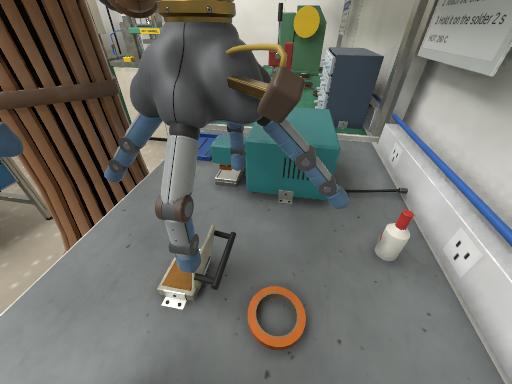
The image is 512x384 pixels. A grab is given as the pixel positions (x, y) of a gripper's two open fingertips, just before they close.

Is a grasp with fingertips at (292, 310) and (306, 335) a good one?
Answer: No

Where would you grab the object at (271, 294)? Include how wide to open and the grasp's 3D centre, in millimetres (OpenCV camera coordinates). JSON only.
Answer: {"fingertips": [[286, 319], [312, 325]], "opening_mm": 37, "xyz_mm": [63, 189, 320]}

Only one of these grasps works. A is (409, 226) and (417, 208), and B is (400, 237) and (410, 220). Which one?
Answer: B

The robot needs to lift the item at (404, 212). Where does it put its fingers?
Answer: [[389, 222], [411, 232]]

